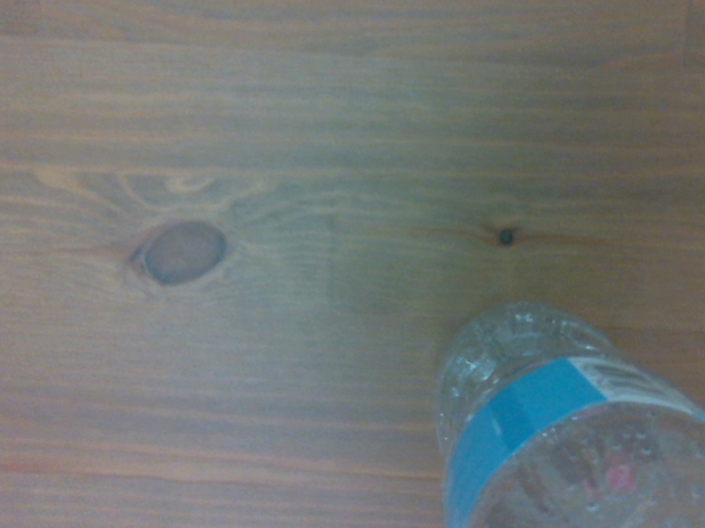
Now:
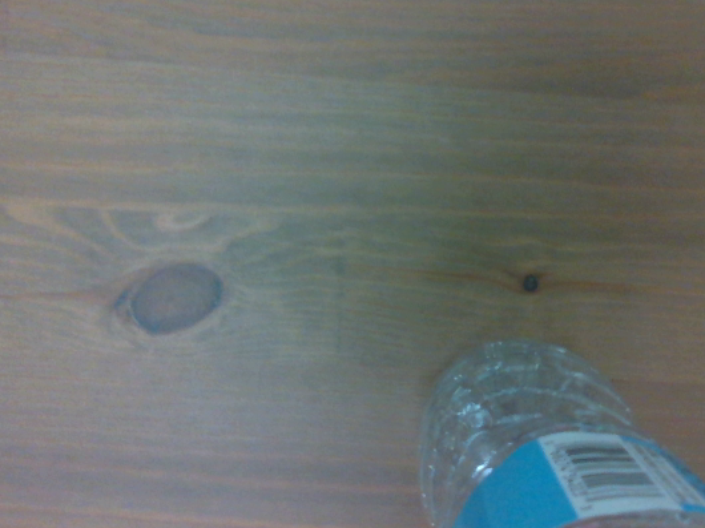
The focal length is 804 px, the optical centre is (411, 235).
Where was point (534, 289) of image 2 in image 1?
[509, 242]
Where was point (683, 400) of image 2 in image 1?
[651, 346]
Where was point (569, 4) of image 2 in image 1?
out of view
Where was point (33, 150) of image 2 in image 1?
[60, 121]
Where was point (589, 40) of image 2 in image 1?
[555, 15]
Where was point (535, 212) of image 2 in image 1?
[509, 172]
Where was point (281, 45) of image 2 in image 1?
[277, 25]
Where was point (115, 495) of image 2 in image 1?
[131, 433]
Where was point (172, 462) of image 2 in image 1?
[182, 402]
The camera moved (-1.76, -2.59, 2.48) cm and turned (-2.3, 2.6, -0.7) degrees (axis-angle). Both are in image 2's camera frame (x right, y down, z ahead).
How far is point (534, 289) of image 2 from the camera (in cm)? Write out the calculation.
Match in image 1: (509, 242)
Lens distortion: small
Without the rotation = (509, 242) rotated by (2.3, -2.6, 0.7) degrees = (472, 211)
Disparity in y = 211 - 289 = -78 px
Pixels from centre = 211 - 235 = -24 px
Depth = (focal length * move down - pixels from centre * move ahead) / disparity = (804 * (-2.59) - (-24) * 2.48) / (-78) = (-2082.36 - (-59.52)) / (-78) = -2022.84 / (-78) = 25.9 cm
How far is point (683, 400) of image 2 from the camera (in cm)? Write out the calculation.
Match in image 1: (651, 346)
Lens distortion: small
Without the rotation = (651, 346) rotated by (2.3, -2.6, 0.7) degrees = (610, 315)
Disparity in y = 315 - 400 = -85 px
Pixels from centre = 315 - 235 = 80 px
Depth = (focal length * move down - pixels from centre * move ahead) / disparity = (804 * (-2.59) - 80 * 2.48) / (-85) = (-2082.36 - 198.4) / (-85) = -2280.76 / (-85) = 26.8 cm
